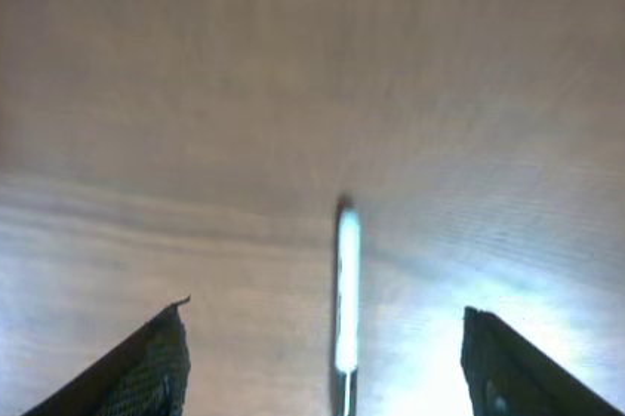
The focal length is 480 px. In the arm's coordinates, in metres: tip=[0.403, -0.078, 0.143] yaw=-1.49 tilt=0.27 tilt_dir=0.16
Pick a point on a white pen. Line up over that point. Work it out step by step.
White pen: pixel (348, 221)
Where the gripper would land: (336, 178)
Offset right in the picture ≈ 0.006 m
Offset up in the picture ≈ -0.021 m
Picture right, in the arm's axes = (cos(yaw), sin(yaw)) = (cos(-1.49), sin(-1.49)) = (0.081, -0.997)
Picture up, in the arm's axes = (-sin(yaw), cos(yaw)) = (0.997, 0.081)
Move = offset right × picture right + offset up × picture up = 0.006 × (0.081, -0.997) + (-0.021) × (0.997, 0.081) = (-0.020, -0.008) m
Target = tip + move = (0.403, -0.078) + (-0.020, -0.008) = (0.383, -0.086) m
Length of the move = √((-0.020)² + (-0.008)²) = 0.022 m
Lined up to begin with (within 0.02 m)? 0.022 ≥ 0.02, so no
